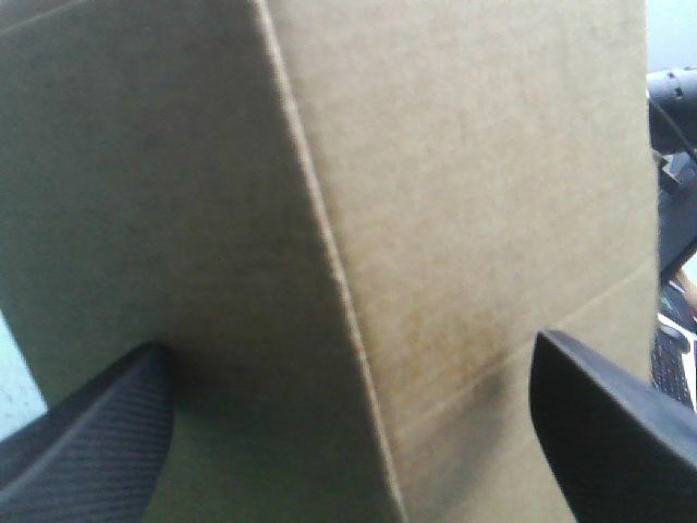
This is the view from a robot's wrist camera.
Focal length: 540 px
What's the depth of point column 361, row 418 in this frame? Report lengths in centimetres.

About 10.2 cm

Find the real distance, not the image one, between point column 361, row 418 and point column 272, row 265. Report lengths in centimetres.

About 3.4 cm

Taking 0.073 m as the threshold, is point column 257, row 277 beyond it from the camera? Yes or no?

Yes

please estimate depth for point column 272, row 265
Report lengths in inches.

About 3.9 in

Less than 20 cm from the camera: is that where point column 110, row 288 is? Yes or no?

Yes

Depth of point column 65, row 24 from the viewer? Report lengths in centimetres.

About 10.1 cm

